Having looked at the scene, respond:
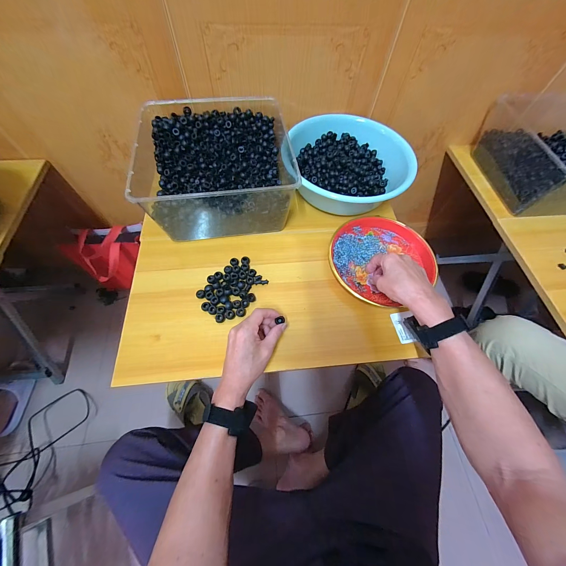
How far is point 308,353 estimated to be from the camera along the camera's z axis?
448mm

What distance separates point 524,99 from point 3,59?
1078 mm

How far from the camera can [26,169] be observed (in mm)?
548

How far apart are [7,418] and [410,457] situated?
105.8 cm

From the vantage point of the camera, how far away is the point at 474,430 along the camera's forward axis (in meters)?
0.310

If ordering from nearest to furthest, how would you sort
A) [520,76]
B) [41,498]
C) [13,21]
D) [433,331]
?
[433,331]
[13,21]
[520,76]
[41,498]

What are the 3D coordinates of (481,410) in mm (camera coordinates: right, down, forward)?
(248, 160, 304)

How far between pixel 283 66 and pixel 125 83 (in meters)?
0.318

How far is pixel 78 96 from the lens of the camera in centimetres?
49.2

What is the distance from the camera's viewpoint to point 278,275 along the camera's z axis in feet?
1.681

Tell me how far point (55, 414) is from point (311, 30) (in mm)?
1162

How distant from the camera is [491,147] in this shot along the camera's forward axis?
0.619 meters

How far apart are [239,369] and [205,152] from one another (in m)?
0.459

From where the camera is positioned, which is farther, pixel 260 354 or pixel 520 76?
pixel 520 76

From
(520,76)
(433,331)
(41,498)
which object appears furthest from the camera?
(41,498)

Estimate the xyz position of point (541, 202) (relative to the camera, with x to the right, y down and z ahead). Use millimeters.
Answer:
(584, -182, 552)

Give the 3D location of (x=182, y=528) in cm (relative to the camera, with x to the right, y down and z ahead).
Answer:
(-10.7, 26.1, 25.9)

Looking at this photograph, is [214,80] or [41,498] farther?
[41,498]

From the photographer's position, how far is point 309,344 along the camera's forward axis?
0.453 meters

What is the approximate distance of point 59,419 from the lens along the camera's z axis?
2.358 feet

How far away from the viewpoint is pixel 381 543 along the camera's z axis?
37.2cm

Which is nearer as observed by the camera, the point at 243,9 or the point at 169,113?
the point at 243,9

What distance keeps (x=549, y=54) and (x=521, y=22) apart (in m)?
0.108
